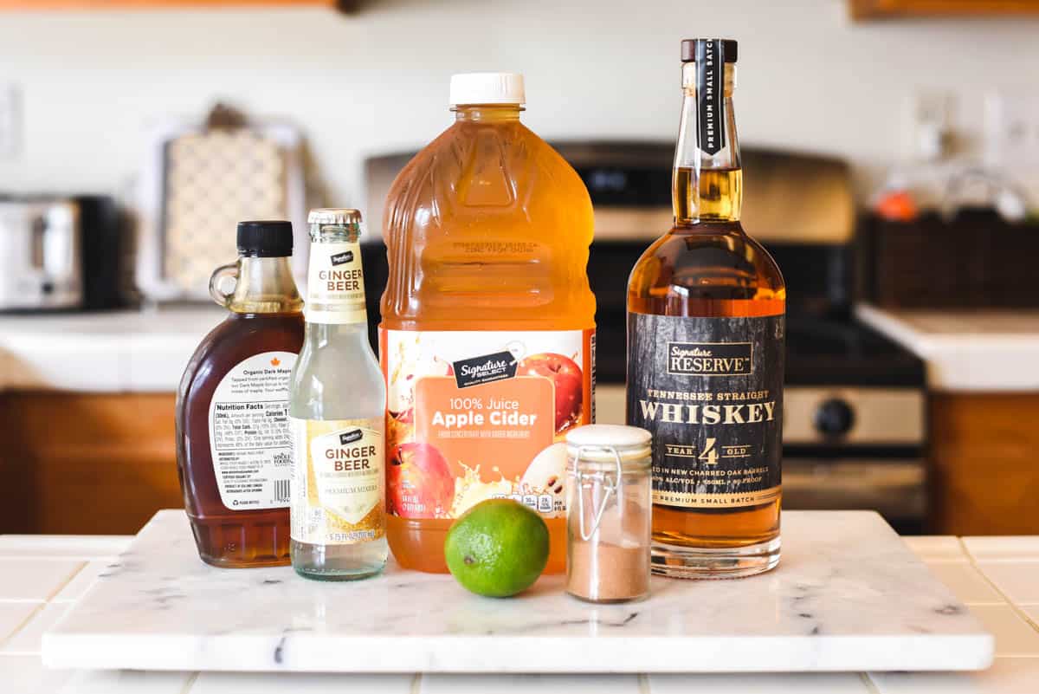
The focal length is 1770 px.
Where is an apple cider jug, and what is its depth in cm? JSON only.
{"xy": [483, 322], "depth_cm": 96.2}
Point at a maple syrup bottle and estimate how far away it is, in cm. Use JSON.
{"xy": [242, 405], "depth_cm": 96.2}
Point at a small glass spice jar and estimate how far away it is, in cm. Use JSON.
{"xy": [608, 513], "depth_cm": 90.7}
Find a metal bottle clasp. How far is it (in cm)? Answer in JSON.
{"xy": [606, 486], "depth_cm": 90.4}
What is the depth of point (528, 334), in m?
0.947
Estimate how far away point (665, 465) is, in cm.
94.5
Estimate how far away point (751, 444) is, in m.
0.942
